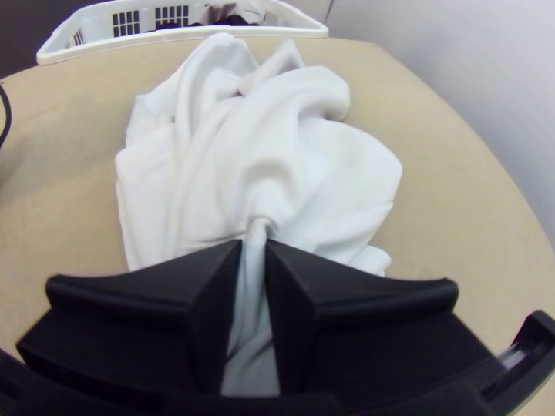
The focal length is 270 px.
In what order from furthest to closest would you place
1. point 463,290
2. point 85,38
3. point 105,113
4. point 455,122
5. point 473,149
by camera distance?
point 85,38 > point 455,122 > point 473,149 > point 105,113 > point 463,290

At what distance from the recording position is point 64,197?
5.94 inches

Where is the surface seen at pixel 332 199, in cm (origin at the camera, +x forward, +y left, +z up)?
(13.0, -2.7, 0.4)

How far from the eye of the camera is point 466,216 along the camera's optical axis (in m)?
0.23

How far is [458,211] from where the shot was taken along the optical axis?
23.1 centimetres

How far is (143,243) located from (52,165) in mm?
138

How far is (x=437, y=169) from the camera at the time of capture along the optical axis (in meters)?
0.26

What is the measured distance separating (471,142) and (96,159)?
489 millimetres

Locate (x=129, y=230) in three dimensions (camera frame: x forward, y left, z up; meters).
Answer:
(0.124, 0.077, -0.014)

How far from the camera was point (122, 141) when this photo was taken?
0.19 meters

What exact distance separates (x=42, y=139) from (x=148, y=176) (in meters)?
0.16

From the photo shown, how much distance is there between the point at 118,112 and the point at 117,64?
117mm

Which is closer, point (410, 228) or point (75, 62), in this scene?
point (410, 228)

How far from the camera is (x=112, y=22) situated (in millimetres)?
481

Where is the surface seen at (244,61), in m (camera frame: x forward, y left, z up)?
(0.203, 0.027, 0.127)

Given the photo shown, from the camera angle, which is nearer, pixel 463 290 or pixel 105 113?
pixel 463 290

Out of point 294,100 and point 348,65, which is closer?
point 294,100

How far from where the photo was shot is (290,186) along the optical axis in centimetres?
12.6

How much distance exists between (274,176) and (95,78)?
0.905 feet

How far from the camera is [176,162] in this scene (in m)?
0.13

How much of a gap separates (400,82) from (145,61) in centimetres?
40.0

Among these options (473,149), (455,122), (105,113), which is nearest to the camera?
(105,113)

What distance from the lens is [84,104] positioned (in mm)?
207
